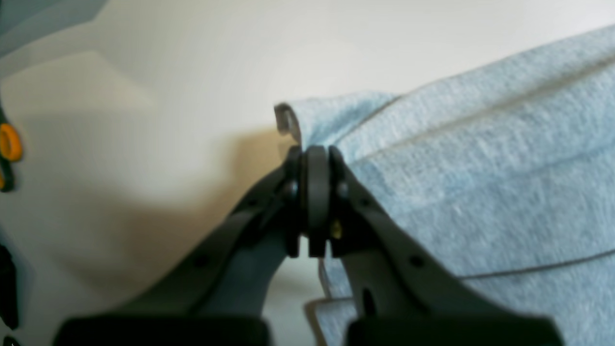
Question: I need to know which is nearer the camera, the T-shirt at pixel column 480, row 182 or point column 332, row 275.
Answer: The T-shirt at pixel column 480, row 182 is closest.

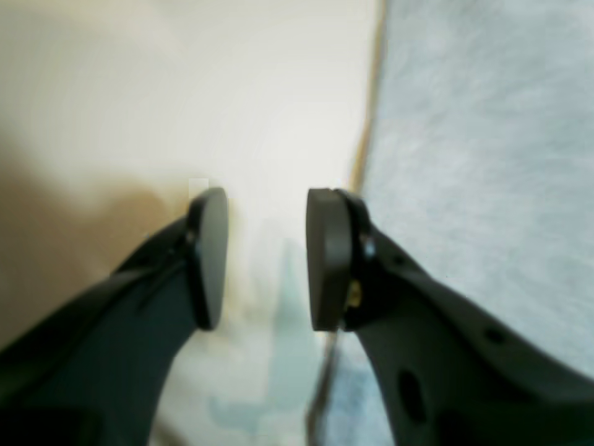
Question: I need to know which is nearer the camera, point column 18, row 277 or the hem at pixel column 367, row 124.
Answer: The hem at pixel column 367, row 124 is closest.

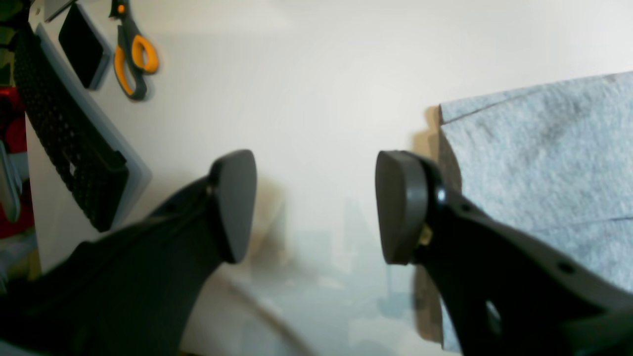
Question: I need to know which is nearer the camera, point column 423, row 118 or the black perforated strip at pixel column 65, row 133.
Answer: Point column 423, row 118 is closest.

